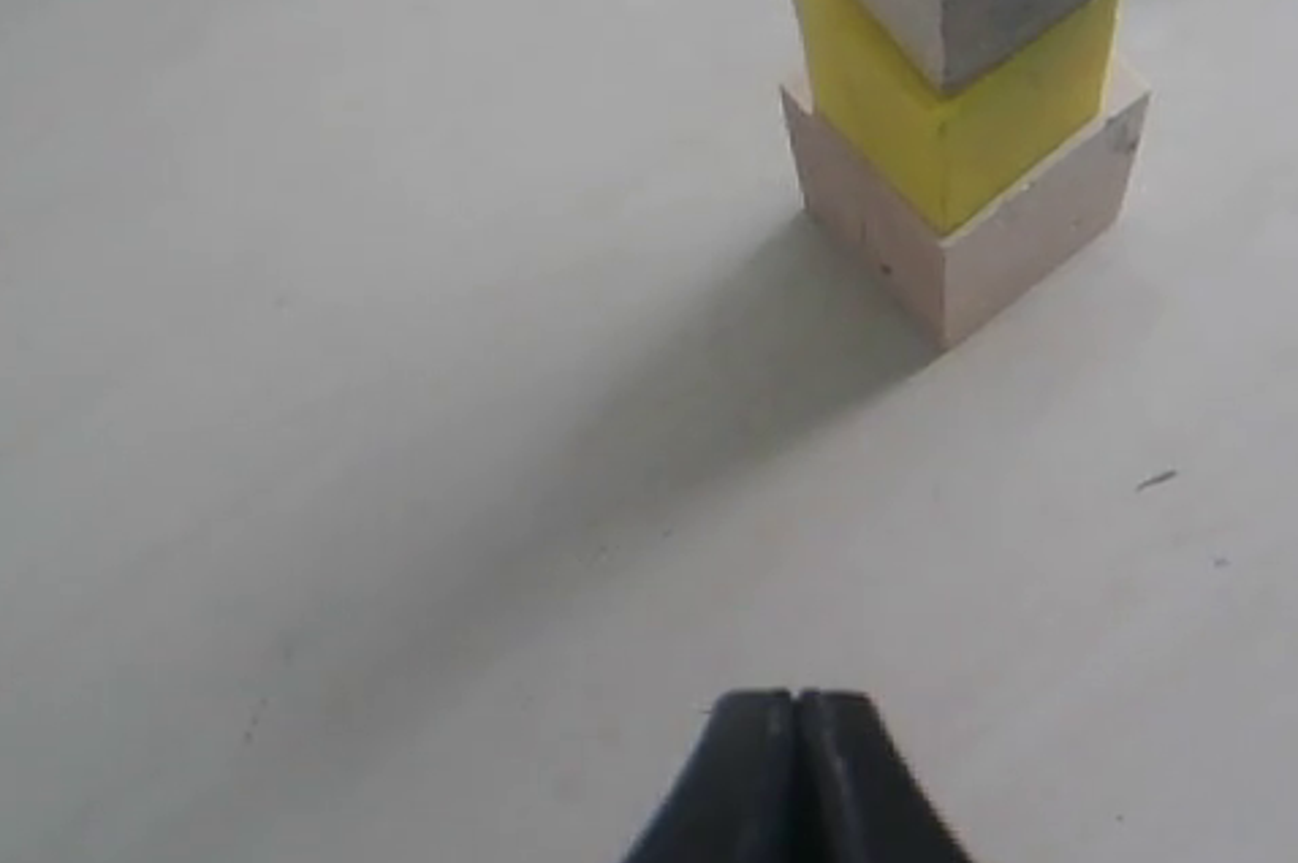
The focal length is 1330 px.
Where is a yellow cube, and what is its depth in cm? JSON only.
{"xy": [951, 156], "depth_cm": 34.6}
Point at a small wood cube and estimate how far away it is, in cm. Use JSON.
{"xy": [957, 278], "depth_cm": 41.0}
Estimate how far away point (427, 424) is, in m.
0.469
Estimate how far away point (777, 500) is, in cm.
44.6
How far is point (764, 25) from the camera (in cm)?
50.7
